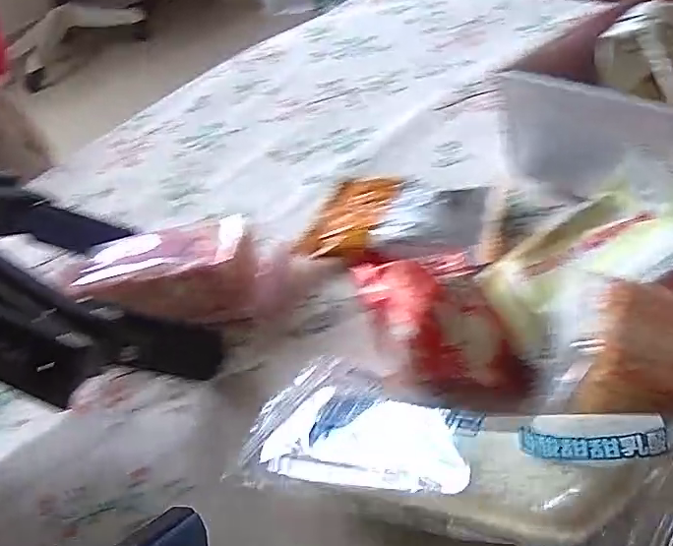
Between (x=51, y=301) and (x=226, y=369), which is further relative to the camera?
(x=226, y=369)

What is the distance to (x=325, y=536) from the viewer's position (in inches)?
6.96

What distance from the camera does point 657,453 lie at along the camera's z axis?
127mm

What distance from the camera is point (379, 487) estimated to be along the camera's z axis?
0.467ft

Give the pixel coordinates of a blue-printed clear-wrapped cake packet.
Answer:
[477,474]

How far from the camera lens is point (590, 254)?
217 mm

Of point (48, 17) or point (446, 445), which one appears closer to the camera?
point (446, 445)

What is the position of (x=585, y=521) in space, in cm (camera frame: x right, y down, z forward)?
(4.5, 4.5, 12.2)

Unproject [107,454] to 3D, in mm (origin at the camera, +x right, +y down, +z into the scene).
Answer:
(-76, 57, 226)

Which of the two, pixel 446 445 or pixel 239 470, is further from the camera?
pixel 239 470

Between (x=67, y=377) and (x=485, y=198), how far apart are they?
16.7cm

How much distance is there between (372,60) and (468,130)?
0.428 ft

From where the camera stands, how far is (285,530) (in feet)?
0.598

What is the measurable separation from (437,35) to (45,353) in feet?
1.163

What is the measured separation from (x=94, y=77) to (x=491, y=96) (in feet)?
5.451

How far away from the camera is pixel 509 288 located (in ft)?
0.683

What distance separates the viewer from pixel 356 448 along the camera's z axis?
0.509ft

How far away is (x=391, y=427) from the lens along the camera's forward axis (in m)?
0.153
